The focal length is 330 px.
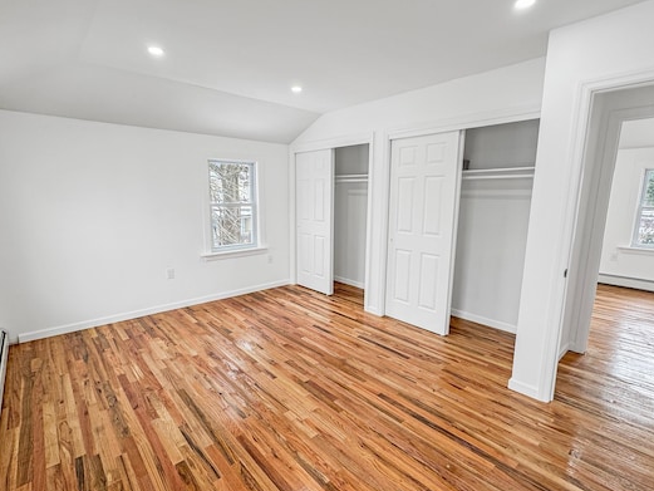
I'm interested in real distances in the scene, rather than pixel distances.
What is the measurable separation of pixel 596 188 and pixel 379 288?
225 cm

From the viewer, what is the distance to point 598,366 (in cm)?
295

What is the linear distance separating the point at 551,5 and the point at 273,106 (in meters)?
2.78

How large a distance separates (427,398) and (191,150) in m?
3.79

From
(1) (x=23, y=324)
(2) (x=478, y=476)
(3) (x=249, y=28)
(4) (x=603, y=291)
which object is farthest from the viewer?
(4) (x=603, y=291)

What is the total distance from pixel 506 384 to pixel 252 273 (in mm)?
3544

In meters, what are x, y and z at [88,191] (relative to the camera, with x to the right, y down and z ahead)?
(-2.56, -0.58, 3.42)

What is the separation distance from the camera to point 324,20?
2.06m

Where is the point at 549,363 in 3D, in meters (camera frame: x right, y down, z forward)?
(1.60, 0.86, 2.40)

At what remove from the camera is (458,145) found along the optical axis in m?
3.18

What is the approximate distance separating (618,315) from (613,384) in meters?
2.15

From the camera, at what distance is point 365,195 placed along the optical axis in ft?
16.3

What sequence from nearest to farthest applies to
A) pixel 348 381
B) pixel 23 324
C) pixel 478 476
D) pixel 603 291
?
1. pixel 478 476
2. pixel 348 381
3. pixel 23 324
4. pixel 603 291

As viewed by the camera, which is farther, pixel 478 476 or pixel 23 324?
pixel 23 324

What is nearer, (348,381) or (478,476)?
(478,476)

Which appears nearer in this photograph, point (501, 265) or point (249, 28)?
point (249, 28)

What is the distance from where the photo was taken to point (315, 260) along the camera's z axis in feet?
16.4

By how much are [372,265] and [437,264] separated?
828 mm

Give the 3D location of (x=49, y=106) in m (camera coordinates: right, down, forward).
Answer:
(-2.61, -1.31, 2.98)

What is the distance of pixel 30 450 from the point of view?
1.84 metres

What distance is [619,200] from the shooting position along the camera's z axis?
5611 mm

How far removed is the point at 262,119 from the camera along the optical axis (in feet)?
13.6

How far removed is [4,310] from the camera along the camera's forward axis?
304 cm
